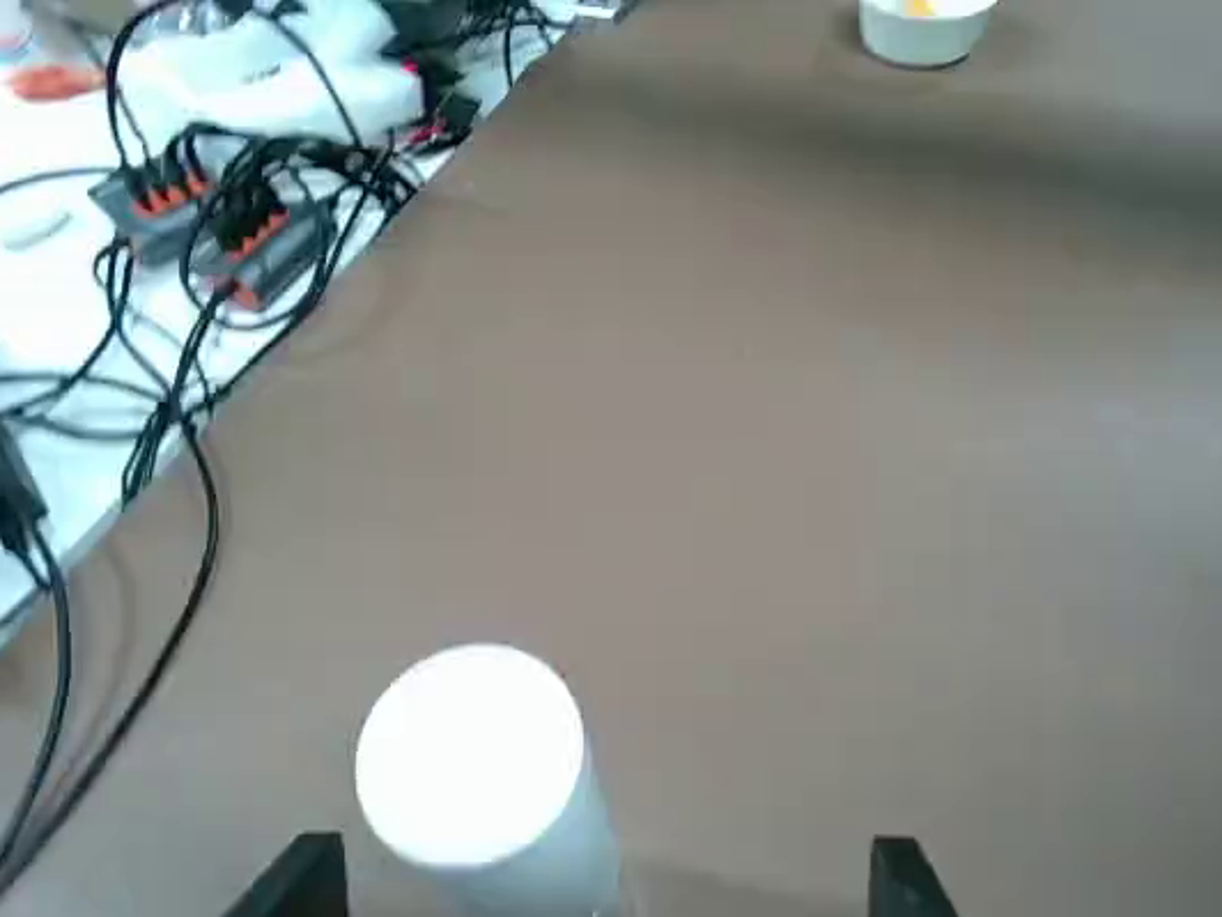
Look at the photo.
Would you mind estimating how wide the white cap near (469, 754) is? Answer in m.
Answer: Around 0.059 m.
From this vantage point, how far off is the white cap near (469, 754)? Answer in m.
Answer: Around 0.230 m.
